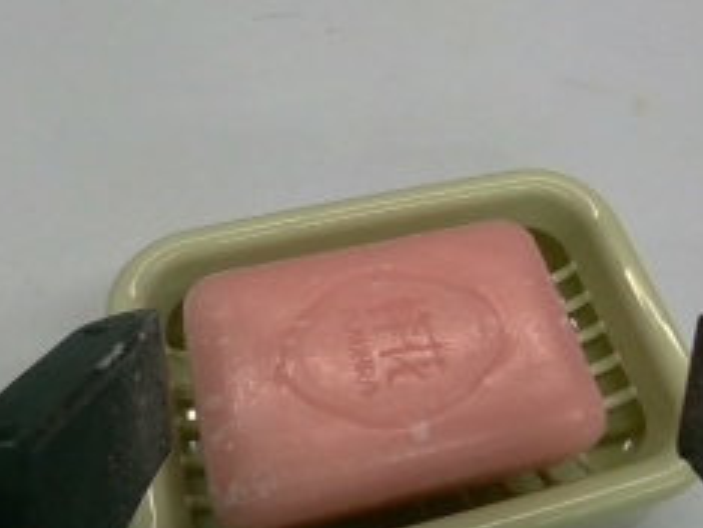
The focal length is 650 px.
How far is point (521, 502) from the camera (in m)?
0.126
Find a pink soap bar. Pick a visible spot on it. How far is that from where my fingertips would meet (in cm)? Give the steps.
Where the fingertips would meet: at (416, 352), depth ≈ 11.4 cm
Pink soap bar: at (395, 382), depth ≈ 12.3 cm
Forward = object depth - fingertip depth = 12.3 - 11.4 = 0.9 cm
Right of the fingertips ≈ -0.3 cm
Down from the fingertips ≈ 0.6 cm
Total distance = √(forward² + right² + down²) = √(0.9² + (-0.3)² + 0.6²) = 1.1 cm
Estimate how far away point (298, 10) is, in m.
0.234
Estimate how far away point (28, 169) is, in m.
0.196
